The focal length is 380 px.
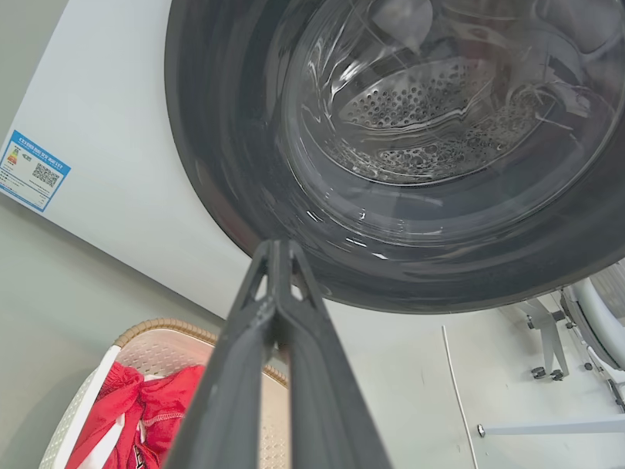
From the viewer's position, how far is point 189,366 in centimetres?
46.3

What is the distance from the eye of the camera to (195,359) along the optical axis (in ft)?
1.507

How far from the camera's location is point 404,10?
1.066 feet

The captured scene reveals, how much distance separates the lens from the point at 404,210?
0.470 meters
